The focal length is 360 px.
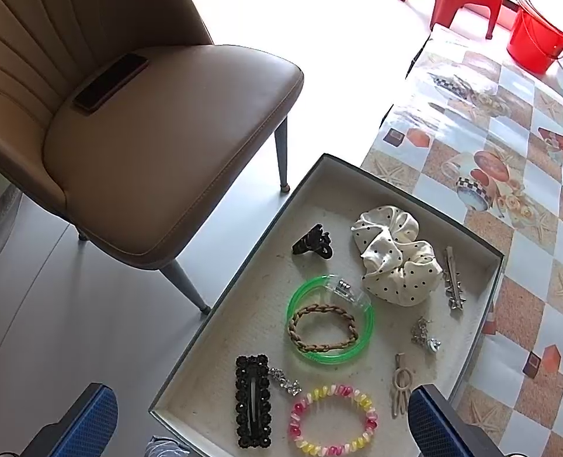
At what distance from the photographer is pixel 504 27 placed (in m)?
1.520

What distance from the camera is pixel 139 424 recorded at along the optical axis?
0.743 m

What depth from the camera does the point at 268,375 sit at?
0.284 meters

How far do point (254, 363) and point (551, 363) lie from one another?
319 millimetres

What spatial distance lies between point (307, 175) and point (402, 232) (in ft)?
0.338

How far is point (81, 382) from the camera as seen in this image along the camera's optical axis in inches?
30.67

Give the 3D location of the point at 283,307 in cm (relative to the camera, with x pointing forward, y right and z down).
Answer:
(31.1, 0.2, 7.0)

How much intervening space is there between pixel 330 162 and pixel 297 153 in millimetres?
763

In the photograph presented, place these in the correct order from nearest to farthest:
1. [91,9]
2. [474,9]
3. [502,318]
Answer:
1. [502,318]
2. [91,9]
3. [474,9]

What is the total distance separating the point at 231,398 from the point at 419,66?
1.625 ft

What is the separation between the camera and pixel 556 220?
0.364 meters

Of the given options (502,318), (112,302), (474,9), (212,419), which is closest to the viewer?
(212,419)

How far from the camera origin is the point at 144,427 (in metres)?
0.739

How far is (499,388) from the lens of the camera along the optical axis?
280 millimetres

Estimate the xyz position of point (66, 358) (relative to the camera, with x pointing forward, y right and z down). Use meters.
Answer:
(0.805, -0.588, 0.335)

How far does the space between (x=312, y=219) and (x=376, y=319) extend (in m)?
0.114

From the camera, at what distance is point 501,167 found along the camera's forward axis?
0.395 metres

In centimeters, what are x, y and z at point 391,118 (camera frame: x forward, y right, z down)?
(41.8, 13.5, -13.9)

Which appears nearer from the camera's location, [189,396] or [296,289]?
[189,396]

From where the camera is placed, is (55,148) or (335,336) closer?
(335,336)

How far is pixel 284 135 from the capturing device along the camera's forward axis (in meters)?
0.809

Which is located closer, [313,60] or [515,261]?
[515,261]

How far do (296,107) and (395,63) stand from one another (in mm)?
501
